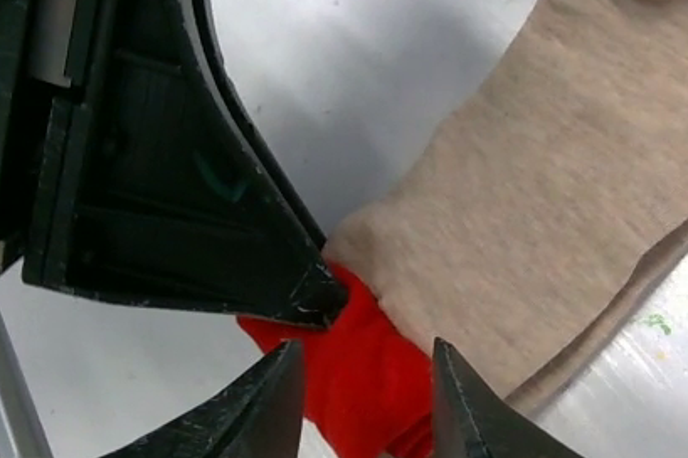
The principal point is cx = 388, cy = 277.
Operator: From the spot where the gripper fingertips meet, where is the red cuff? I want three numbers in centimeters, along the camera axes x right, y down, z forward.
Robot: (0.0, 1.0, 3.7)
